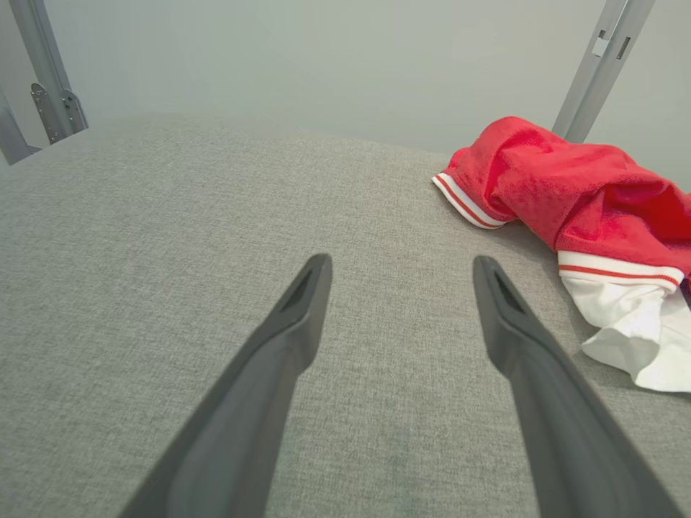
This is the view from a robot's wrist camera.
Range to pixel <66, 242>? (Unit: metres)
0.231
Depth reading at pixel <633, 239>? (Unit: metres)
0.198
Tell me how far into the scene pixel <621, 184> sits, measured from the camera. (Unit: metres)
0.197
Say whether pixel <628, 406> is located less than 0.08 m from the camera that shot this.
no
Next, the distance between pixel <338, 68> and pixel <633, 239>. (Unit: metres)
0.566
